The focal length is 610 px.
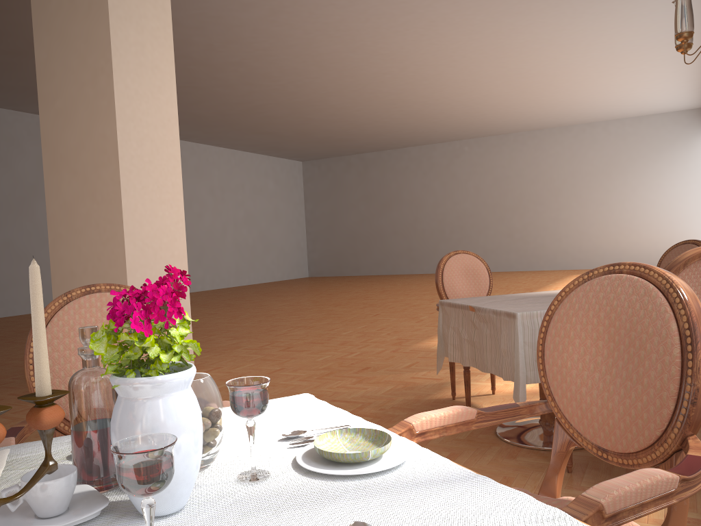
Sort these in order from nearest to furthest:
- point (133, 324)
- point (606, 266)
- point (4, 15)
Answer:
1. point (133, 324)
2. point (606, 266)
3. point (4, 15)

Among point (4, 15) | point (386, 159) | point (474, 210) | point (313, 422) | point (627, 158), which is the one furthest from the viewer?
point (386, 159)

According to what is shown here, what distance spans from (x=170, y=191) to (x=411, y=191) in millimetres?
14649

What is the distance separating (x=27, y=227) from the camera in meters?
12.1

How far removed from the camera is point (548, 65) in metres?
10.8

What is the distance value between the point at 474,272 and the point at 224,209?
1428 centimetres

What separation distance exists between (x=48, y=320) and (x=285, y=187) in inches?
740

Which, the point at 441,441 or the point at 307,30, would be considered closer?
the point at 441,441

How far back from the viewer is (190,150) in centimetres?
1619

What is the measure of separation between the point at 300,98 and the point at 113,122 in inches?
315

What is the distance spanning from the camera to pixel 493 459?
2.73 m

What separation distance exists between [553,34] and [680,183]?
28.2 feet

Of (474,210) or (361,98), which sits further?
(474,210)

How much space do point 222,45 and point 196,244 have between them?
27.0ft

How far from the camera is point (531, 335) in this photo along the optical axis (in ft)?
8.40

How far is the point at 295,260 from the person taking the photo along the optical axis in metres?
20.5

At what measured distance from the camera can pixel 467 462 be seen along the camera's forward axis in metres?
2.72

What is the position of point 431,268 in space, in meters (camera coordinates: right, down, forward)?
(2.54, -0.05, 18.99)

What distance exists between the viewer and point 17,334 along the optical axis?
8614 mm

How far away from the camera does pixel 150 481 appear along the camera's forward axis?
565 millimetres

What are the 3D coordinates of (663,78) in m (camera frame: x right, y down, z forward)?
(6.24, -3.83, 12.13)

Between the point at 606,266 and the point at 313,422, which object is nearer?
the point at 313,422

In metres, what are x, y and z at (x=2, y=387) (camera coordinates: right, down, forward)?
(-2.82, 0.95, 4.93)
